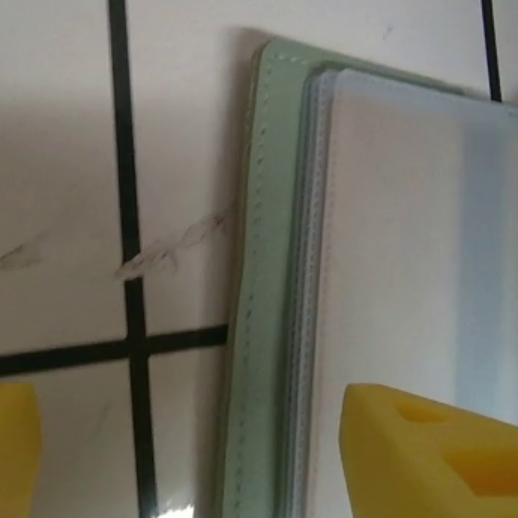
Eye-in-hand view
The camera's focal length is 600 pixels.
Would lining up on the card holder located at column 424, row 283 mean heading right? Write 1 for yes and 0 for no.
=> 1
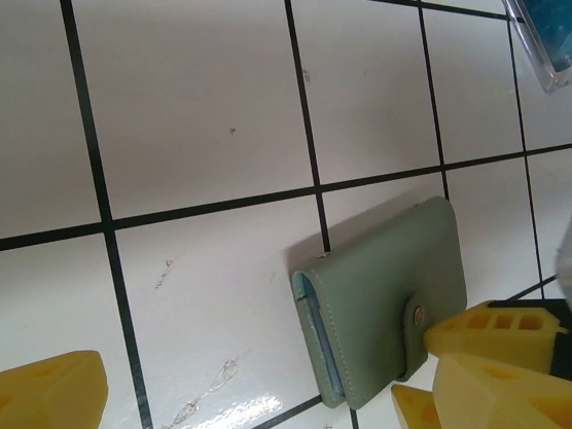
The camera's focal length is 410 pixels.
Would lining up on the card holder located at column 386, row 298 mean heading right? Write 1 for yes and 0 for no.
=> 1
